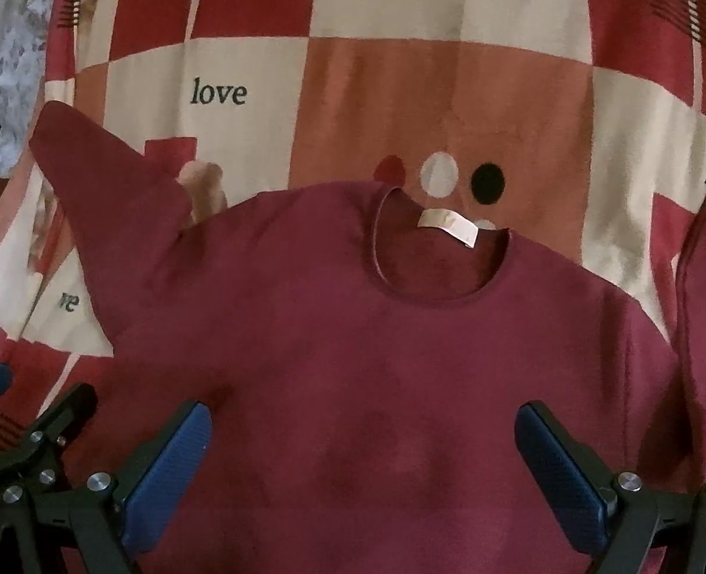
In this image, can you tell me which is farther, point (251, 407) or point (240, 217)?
point (240, 217)

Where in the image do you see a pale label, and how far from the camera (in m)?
[448, 224], 0.265 m

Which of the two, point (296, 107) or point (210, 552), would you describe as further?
point (296, 107)

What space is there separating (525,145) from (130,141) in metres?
0.382

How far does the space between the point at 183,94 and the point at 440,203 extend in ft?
0.878

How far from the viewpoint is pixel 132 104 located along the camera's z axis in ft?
0.974

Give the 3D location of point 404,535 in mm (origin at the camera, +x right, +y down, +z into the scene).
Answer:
(24, 115, 137)

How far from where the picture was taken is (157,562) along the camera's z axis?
123mm

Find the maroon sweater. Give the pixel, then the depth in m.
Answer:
[366,355], 0.209 m

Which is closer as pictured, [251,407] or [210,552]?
[210,552]

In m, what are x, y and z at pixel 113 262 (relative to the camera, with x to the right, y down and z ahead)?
(-0.204, -0.022, 0.257)

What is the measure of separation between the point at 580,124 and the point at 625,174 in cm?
5.8

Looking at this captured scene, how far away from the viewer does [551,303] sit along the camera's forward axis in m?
0.221

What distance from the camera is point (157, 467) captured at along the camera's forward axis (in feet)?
0.238

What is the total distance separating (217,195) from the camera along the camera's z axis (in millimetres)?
314

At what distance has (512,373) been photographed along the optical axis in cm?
19.3

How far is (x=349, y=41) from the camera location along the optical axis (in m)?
0.250

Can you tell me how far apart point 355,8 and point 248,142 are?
0.154 meters

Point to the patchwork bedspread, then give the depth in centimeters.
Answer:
(448, 80), 24.7 centimeters

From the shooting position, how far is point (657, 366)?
0.549 ft
